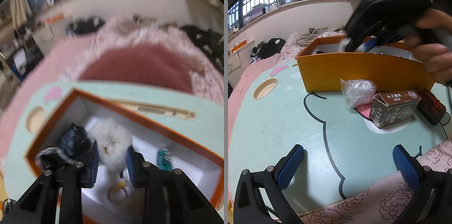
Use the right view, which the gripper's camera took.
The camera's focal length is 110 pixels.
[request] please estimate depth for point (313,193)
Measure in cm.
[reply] 8.5cm
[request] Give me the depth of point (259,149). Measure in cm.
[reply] 11.6cm
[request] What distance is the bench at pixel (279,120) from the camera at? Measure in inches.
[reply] 5.7in
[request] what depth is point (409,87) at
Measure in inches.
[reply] 6.1in
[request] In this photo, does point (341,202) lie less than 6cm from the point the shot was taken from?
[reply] no
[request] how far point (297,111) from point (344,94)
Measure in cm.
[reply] 7.7cm
